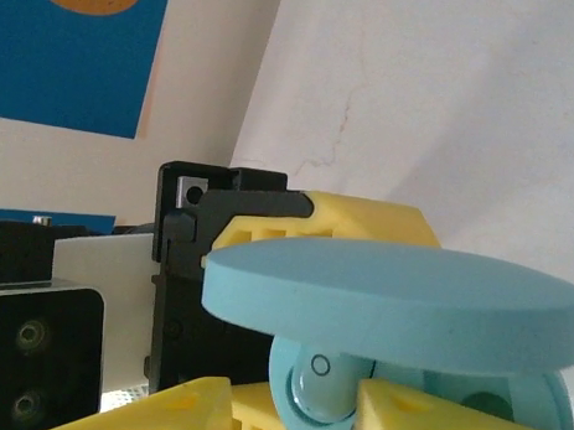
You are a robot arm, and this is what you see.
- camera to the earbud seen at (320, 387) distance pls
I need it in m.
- 0.092 metres
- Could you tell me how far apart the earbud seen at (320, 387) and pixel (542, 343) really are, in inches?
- 1.6 inches
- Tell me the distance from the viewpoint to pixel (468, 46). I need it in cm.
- 43.5 centimetres
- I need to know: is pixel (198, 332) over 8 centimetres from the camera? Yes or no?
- yes
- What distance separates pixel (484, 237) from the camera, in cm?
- 41.1 centimetres
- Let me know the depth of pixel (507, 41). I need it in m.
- 0.406 metres
